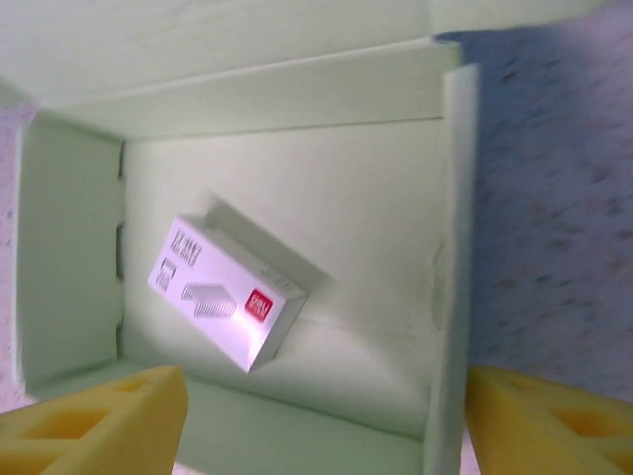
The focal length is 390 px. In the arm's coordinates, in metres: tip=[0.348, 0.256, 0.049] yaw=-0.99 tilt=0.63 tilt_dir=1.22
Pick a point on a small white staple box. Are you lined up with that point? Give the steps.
Small white staple box: pixel (235, 299)
Where the gripper would land, going straight down: (369, 349)
Gap right in the picture ≈ -0.041 m
Gap up in the picture ≈ 0.017 m
Picture right, in the arm's axes = (cos(yaw), sin(yaw)) = (cos(-0.99), sin(-0.99)) = (0.549, -0.836)
Picture up, in the arm's axes = (-sin(yaw), cos(yaw)) = (0.836, 0.549)
Move = gap right × picture right + gap up × picture up = -0.041 × (0.549, -0.836) + 0.017 × (0.836, 0.549) = (-0.008, 0.044) m
New position = tip + move = (0.348, 0.256) + (-0.008, 0.044) = (0.340, 0.300) m
Distance to move = √((-0.008)² + 0.044²) = 0.045 m
Lined up (within 0.02 m)? 0.045 ≥ 0.02, so no
